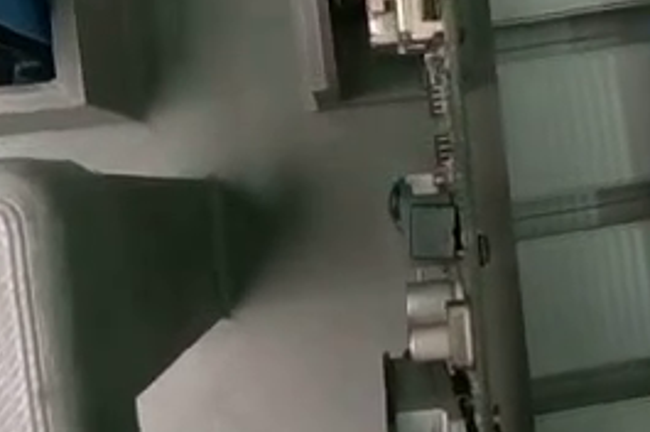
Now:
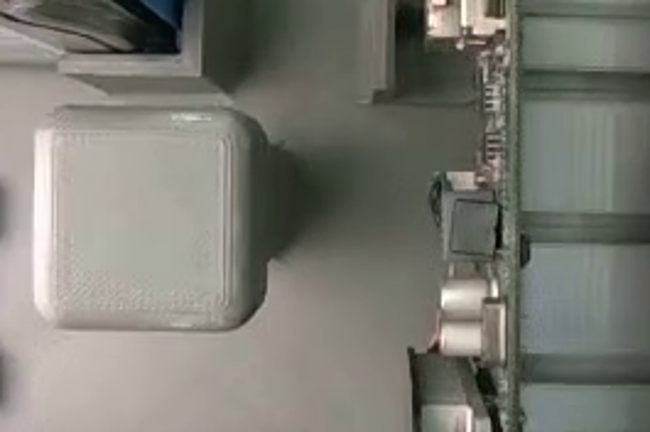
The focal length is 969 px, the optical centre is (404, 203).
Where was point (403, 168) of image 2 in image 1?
[363, 178]
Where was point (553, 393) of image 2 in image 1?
[602, 411]
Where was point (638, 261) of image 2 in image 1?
out of view
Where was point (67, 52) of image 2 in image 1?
out of view
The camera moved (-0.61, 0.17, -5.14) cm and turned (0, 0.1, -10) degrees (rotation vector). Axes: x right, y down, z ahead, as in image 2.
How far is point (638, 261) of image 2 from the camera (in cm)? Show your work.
In image 1: out of view, so can't triangulate
Depth ≈ 26.9 cm
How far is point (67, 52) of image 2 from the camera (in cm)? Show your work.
In image 1: out of view, so can't triangulate
Depth ≈ 21.8 cm
